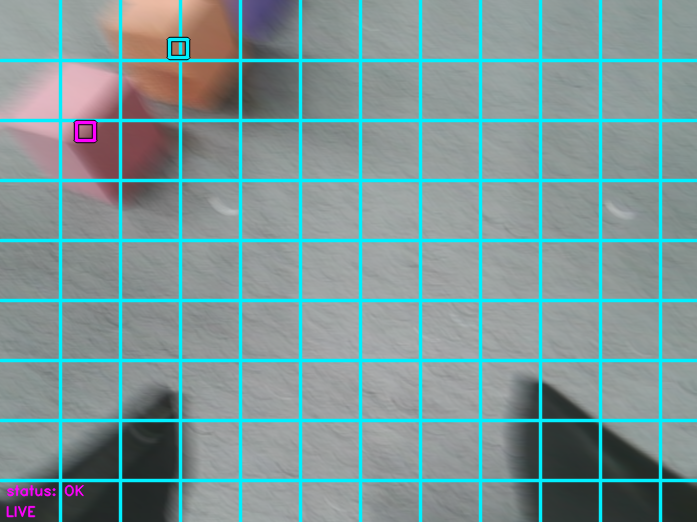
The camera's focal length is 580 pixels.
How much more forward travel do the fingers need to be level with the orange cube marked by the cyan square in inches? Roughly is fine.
I'd say 12 inches.
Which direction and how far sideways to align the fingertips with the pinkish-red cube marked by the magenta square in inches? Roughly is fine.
Best guess: 6 inches to the left.
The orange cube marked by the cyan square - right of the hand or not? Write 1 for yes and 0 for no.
0
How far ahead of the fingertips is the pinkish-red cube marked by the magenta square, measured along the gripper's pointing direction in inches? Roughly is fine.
About 10 inches, forward only.
